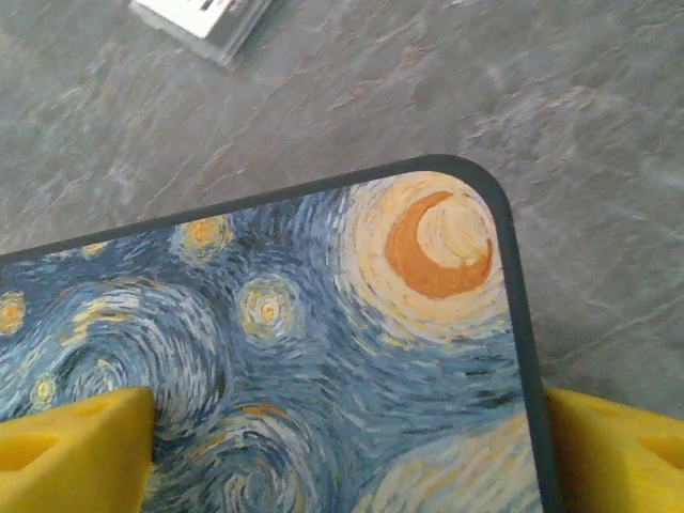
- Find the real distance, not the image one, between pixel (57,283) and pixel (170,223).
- 1.5 inches.
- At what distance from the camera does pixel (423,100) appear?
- 6.6 inches.
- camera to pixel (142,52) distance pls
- 9.4 inches.
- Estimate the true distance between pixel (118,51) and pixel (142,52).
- 0.9 inches.
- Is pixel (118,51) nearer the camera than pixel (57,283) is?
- No.
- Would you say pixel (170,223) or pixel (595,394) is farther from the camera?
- Pixel (595,394).
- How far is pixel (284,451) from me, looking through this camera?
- 3.3 inches.
